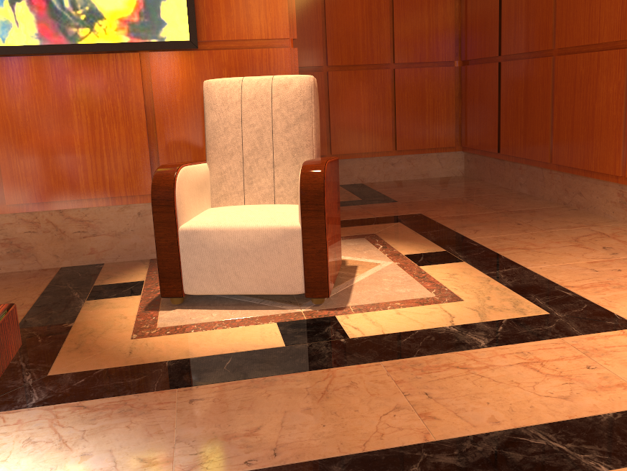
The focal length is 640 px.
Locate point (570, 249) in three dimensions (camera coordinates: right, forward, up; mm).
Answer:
(1368, 3365, -72)

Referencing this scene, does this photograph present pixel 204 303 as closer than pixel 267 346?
No

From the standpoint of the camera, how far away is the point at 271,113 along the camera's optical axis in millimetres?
2952

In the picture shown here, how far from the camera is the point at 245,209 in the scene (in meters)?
2.80

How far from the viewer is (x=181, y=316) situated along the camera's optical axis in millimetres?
2653

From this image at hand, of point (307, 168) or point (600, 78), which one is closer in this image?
point (307, 168)

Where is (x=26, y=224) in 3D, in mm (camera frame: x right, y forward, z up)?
(-1540, 3442, 59)

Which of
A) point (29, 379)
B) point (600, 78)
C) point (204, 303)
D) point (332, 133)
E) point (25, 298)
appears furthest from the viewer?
point (332, 133)

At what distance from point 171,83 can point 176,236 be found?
1.09m

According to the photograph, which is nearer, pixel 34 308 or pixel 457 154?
pixel 34 308

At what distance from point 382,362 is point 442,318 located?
1.52 feet

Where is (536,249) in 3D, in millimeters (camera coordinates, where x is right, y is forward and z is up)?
(1195, 3385, -77)

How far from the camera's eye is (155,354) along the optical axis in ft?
7.47

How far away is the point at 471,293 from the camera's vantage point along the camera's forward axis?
2.74 meters

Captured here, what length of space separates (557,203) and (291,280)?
274 cm

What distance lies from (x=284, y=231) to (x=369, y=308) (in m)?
0.47

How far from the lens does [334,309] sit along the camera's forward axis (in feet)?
8.65

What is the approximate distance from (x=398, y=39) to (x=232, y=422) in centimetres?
469

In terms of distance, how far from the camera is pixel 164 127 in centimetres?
343

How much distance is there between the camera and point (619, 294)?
2.64 metres

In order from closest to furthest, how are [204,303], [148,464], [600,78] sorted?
[148,464] → [204,303] → [600,78]

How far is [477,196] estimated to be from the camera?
16.5 feet

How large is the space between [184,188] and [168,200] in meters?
0.10
